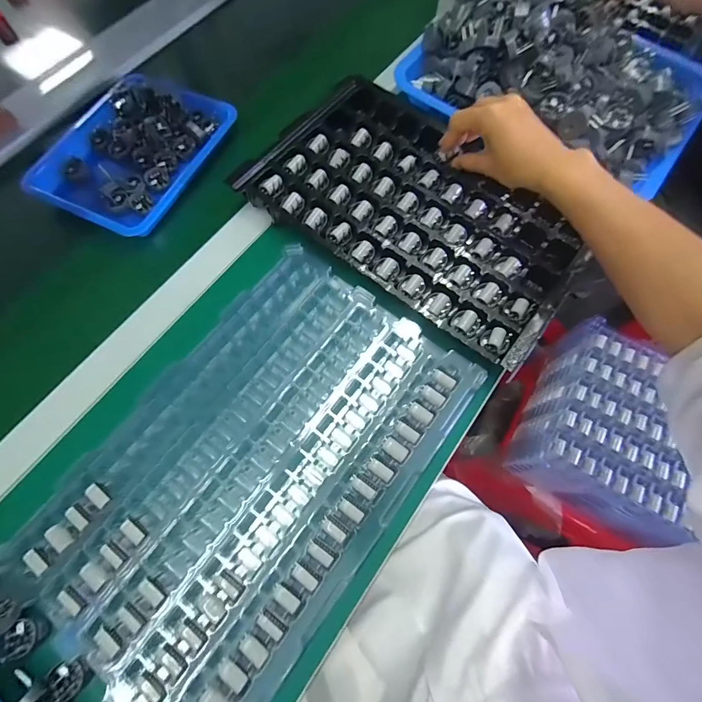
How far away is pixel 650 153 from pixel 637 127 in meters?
0.032

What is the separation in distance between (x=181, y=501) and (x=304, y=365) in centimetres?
15.2

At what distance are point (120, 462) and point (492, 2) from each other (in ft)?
1.965

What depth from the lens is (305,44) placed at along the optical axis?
66.4cm

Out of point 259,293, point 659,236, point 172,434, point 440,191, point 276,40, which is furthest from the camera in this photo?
point 276,40

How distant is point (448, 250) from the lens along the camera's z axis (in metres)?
0.369

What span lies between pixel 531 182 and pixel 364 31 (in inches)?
21.35

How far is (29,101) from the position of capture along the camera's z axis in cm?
52.4

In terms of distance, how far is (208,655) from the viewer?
0.263 metres

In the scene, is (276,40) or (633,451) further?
(276,40)

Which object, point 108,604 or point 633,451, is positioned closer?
point 108,604

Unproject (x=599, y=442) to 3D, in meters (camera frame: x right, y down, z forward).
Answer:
(0.319, 0.117, 0.462)

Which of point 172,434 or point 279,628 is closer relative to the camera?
point 279,628

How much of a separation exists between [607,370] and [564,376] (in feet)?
0.171

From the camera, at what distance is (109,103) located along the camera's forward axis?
0.454 meters

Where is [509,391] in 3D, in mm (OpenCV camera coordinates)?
(472, 120, 1070)

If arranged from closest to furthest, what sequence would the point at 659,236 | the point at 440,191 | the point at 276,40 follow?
the point at 659,236 → the point at 440,191 → the point at 276,40

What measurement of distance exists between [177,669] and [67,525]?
0.456ft

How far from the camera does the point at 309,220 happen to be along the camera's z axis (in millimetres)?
380

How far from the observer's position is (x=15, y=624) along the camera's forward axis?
27.8 centimetres

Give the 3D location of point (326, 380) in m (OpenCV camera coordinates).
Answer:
(-0.022, 0.028, 0.333)

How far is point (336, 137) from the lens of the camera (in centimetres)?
41.5

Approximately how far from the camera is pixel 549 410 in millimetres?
492
